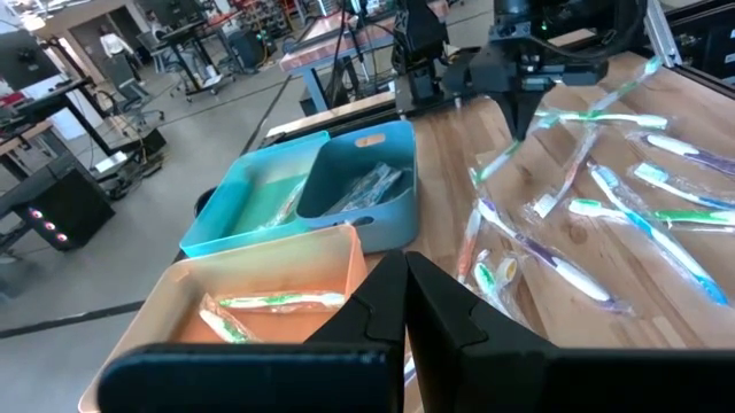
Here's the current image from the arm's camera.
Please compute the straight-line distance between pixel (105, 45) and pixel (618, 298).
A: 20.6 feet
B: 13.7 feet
A: 20.6 feet
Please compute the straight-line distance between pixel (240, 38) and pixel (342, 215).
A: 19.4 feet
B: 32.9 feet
A: 19.4 feet
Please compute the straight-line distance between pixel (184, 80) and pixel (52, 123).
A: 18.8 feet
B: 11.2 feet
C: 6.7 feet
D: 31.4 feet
C: 6.7 feet
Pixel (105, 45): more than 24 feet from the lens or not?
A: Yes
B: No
B: No
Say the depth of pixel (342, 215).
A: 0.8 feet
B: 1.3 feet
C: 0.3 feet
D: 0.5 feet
B: 1.3 feet
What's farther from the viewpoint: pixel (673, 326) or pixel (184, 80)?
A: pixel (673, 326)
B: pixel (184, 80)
B: pixel (184, 80)
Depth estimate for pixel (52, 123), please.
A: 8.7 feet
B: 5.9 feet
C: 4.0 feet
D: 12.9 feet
D: 12.9 feet
